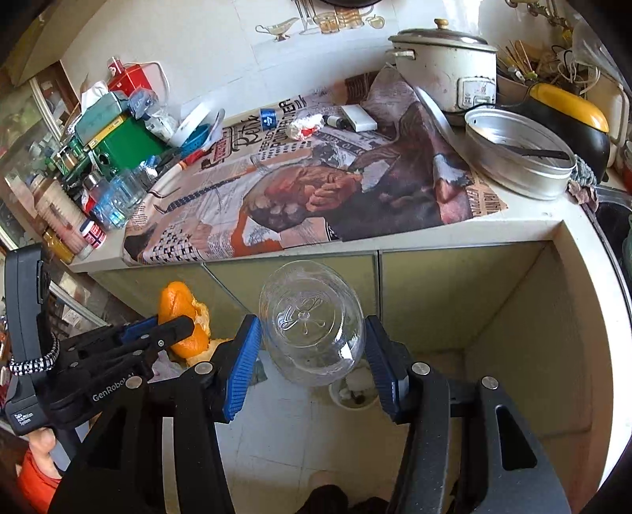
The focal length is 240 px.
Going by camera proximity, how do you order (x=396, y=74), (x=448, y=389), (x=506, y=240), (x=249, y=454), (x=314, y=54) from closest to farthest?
(x=448, y=389) < (x=506, y=240) < (x=396, y=74) < (x=314, y=54) < (x=249, y=454)

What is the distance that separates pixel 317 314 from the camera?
0.141 m

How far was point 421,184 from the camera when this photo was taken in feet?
1.031

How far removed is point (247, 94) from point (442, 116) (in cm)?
59.4

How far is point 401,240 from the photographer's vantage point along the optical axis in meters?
0.306

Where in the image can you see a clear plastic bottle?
[311, 328]

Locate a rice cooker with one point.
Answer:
[446, 67]

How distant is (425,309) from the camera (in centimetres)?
49.8

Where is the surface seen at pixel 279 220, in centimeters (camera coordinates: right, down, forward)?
(-4.2, -5.9, 34.8)

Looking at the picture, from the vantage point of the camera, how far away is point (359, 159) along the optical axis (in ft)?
1.287

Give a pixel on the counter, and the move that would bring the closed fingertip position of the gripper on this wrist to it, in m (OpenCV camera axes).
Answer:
(513, 233), offset (0.291, -0.076, 0.125)

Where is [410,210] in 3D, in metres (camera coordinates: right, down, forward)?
(0.131, -0.065, 0.289)

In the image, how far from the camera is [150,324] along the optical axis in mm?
173

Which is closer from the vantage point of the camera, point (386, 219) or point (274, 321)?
point (274, 321)

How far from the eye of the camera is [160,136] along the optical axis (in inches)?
23.04

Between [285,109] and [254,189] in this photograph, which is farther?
[285,109]

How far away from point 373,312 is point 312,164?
34.8 centimetres

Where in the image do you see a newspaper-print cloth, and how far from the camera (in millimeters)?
(316,189), 367 millimeters

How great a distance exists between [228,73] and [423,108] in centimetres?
60.5

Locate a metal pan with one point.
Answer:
(521, 154)

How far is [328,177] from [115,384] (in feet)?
1.249

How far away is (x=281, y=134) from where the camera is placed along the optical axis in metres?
0.557

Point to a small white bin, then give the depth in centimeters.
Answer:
(355, 391), 78.0 centimeters
